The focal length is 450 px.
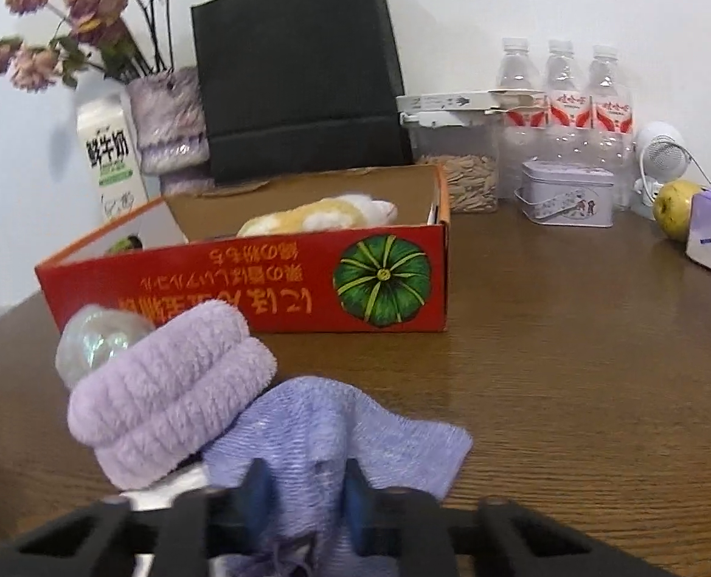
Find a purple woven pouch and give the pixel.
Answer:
(353, 442)

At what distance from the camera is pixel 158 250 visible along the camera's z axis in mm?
282

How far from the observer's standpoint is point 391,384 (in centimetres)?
23.7

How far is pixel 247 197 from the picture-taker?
0.497 meters

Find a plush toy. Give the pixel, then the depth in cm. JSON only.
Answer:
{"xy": [316, 214], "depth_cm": 30.3}

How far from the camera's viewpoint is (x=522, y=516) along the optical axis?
0.254ft

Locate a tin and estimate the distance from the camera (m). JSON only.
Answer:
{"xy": [568, 201], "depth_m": 0.460}

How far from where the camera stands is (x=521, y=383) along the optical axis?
22.5 centimetres

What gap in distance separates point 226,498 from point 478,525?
0.054m

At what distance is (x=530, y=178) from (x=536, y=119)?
0.329 feet

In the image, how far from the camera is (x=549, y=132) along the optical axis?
0.516 metres

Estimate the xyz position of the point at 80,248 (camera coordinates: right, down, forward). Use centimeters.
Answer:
(-25.4, -4.6, 36.7)

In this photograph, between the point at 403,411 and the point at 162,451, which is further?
the point at 403,411

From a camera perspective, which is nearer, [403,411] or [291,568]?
[291,568]

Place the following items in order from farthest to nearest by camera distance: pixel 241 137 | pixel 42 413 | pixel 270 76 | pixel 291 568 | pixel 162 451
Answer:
pixel 241 137 > pixel 270 76 > pixel 42 413 > pixel 162 451 > pixel 291 568

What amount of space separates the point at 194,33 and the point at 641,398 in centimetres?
61.6

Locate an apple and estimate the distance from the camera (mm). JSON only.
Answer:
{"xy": [675, 208], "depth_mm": 392}

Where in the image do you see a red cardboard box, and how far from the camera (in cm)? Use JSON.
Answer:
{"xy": [304, 283], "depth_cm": 27.9}

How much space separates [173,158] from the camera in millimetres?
569

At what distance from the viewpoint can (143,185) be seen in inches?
23.21

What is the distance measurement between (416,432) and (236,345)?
92 mm

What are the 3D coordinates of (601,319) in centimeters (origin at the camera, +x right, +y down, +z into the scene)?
(17.0, 1.5, 27.9)

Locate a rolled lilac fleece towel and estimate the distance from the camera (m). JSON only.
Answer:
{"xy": [170, 393], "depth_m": 0.178}
